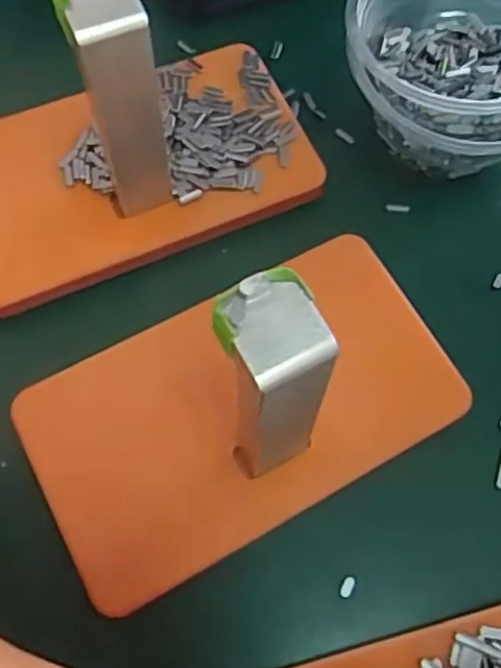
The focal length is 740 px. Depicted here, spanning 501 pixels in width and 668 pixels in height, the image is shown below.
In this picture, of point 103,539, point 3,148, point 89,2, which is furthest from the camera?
point 3,148

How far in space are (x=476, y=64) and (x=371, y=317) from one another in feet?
0.467

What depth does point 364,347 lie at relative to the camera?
0.317m

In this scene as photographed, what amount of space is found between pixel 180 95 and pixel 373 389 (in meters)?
0.175

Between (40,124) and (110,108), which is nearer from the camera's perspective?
(110,108)

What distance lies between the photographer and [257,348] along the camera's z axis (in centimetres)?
20.2

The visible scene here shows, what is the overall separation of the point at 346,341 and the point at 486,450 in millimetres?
77

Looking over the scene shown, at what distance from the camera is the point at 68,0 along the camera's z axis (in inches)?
9.68

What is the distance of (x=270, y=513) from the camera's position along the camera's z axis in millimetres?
296

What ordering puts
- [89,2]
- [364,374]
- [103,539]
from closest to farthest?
[89,2] < [103,539] < [364,374]

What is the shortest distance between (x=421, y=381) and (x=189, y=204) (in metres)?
0.135

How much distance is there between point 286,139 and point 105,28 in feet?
0.438

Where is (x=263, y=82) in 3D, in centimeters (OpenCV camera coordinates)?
(0.7, -12.9, 37.1)

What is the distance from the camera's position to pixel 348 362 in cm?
31.5

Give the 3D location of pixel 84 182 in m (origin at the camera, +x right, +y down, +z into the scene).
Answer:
(-0.079, -0.072, 0.348)

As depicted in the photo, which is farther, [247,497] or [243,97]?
[243,97]

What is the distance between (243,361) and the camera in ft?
0.660

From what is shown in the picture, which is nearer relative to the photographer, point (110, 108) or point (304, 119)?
point (110, 108)

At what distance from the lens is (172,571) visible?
283 millimetres

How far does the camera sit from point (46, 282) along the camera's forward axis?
1.081 feet

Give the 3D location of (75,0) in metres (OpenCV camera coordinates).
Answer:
(-0.060, -0.114, 0.248)

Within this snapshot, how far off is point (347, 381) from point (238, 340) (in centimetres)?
12.0

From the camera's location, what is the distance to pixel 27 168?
0.350 meters
